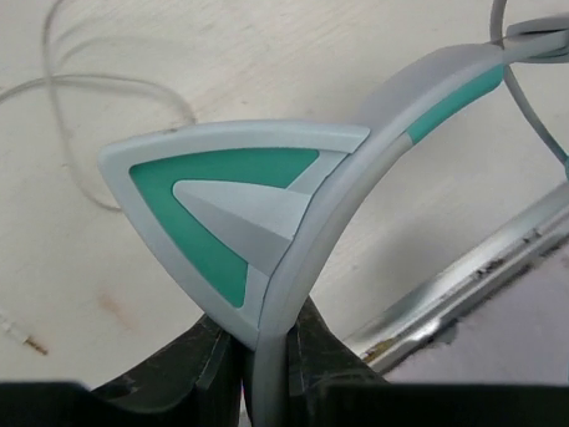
At what distance from the camera does the surface at (450, 164) appear?
[A] 32 centimetres [B] 50 centimetres [C] 21 centimetres
A
At what distance from the camera does the surface at (319, 100) appear?
[A] 31 centimetres [B] 16 centimetres
A
At what distance from the camera does the surface at (280, 159) appear?
[A] 20 centimetres [B] 14 centimetres [C] 9 centimetres
C
At what distance from the camera does the surface at (197, 164) appear?
[A] 9 centimetres [B] 6 centimetres
A
